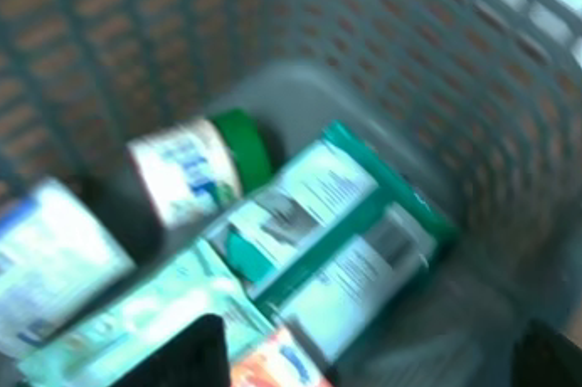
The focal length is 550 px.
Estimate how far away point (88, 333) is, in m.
0.340
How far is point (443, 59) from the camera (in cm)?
40.6
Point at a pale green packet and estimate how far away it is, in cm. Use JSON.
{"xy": [71, 369], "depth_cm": 32.9}
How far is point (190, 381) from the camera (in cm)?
7.8
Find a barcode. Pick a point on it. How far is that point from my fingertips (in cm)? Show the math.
Where the fingertips would meet: pixel (363, 347), depth ≈ 9.5 cm
Barcode: pixel (389, 238), depth ≈ 42.7 cm
Forward = object depth - fingertip depth = 42.7 - 9.5 = 33.2 cm
Right of the fingertips ≈ 1.7 cm
Down from the fingertips ≈ 3.2 cm
Distance = sqrt(forward^2 + right^2 + down^2) = sqrt(33.2^2 + 1.7^2 + 3.2^2) = 33.4 cm
